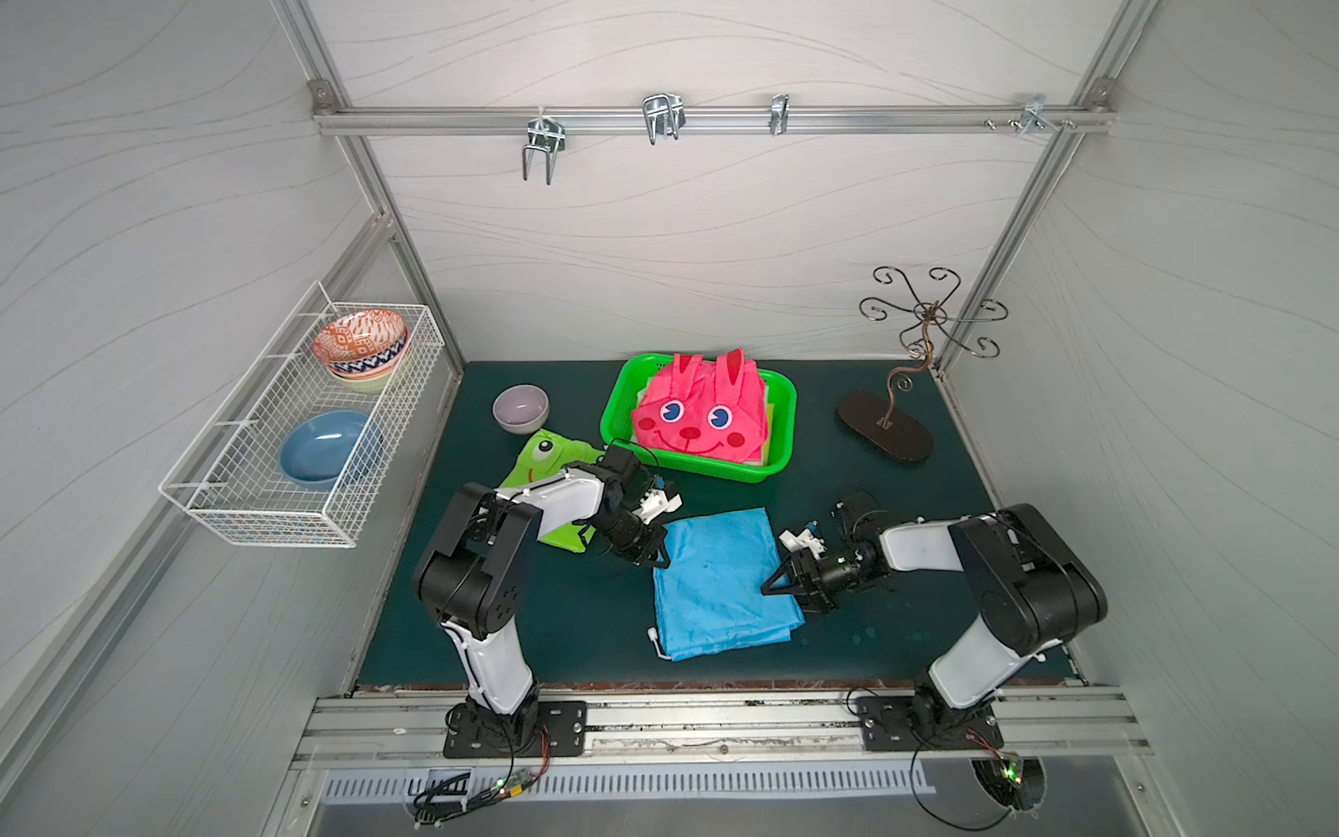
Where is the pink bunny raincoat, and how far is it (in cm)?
(716, 409), 103.6 cm
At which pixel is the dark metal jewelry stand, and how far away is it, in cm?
(870, 423), 110.6 cm
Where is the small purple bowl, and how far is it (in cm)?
(520, 409), 110.6 cm
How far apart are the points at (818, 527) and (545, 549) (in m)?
0.496
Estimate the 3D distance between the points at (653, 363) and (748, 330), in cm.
25.6
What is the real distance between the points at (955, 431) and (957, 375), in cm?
18.9
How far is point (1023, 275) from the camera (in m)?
0.997
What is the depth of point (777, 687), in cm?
79.5
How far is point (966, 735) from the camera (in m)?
0.745
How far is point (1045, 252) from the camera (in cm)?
93.2
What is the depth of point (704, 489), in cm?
105.7
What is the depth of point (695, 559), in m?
0.908
